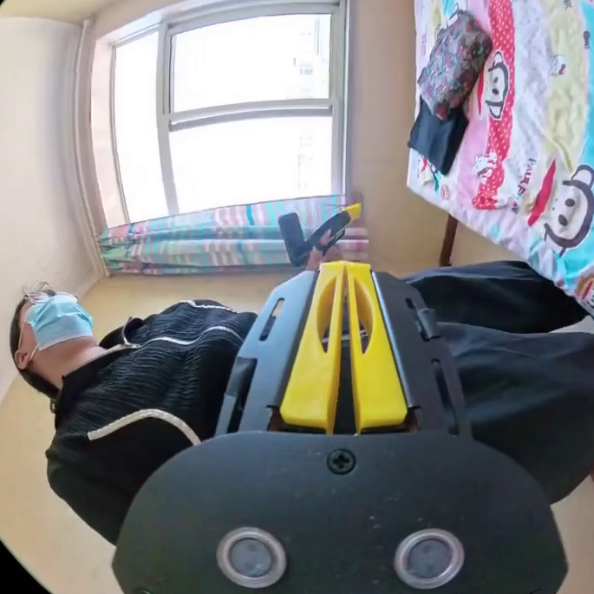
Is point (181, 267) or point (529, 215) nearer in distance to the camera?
point (529, 215)

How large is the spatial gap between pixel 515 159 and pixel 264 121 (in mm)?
1580

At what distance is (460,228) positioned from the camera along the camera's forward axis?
1.477 meters

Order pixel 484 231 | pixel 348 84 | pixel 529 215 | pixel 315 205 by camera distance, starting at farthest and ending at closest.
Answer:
pixel 315 205, pixel 348 84, pixel 484 231, pixel 529 215

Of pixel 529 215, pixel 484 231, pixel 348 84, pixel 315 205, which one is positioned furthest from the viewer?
pixel 315 205

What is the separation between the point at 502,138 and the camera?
14.38 inches

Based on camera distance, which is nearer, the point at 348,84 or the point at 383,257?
the point at 348,84

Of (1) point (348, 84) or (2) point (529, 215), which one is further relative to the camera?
(1) point (348, 84)

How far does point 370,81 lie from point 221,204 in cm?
137.7

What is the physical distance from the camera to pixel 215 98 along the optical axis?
1.332 m

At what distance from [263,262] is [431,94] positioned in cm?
132.3

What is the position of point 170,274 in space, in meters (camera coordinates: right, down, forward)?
(-1.025, -0.160, 1.839)

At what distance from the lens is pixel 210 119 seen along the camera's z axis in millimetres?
1409

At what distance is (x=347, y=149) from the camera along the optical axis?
51.49 inches

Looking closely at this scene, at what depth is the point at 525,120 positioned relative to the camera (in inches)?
10.73

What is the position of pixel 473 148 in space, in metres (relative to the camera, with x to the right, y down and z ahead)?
(0.498, -0.424, 0.488)

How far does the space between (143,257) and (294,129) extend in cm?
148.3

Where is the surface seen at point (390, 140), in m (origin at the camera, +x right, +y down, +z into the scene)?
(0.559, -0.979, 1.235)

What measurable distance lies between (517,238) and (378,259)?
140.5cm

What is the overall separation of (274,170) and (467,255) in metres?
1.525

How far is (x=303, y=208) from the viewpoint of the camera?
156.3 cm

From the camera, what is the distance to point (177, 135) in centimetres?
148.9

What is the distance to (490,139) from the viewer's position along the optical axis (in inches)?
16.20
